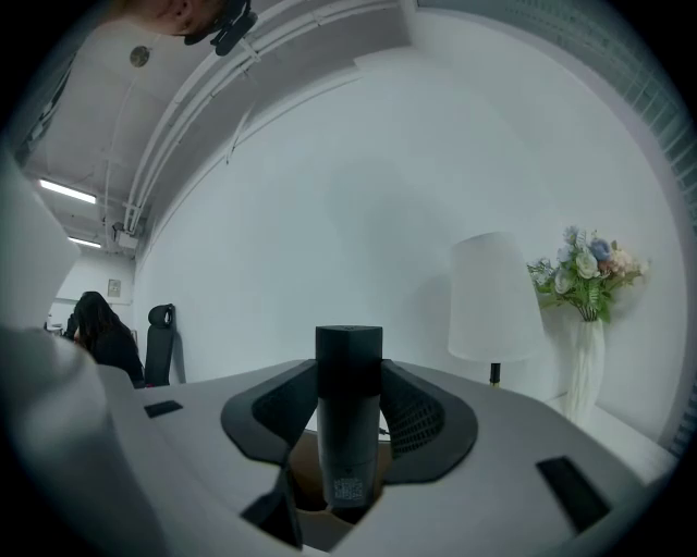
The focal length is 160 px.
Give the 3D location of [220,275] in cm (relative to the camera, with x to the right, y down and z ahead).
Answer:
(-56.4, -2.7, 61.6)

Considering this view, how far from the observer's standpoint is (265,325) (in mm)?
484

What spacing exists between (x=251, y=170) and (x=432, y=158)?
0.80m

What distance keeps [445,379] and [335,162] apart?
593 mm

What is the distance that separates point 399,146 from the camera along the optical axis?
1.279ft

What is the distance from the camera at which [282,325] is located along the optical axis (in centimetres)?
45.8

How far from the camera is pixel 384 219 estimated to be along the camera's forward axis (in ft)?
1.26

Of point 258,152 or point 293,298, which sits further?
point 258,152

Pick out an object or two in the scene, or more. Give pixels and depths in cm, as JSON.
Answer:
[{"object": "remote control", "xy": [349, 397], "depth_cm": 8.9}]

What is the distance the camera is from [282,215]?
513 millimetres

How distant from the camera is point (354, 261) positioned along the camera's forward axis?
400 mm

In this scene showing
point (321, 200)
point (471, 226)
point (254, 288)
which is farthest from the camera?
point (254, 288)

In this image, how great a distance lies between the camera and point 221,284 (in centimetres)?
60.4

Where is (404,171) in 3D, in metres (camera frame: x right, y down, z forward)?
(0.146, -0.293, 0.376)

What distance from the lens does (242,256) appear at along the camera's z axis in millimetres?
569

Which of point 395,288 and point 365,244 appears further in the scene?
point 365,244

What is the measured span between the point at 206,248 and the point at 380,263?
35.62 inches

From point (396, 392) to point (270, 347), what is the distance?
1.637 feet
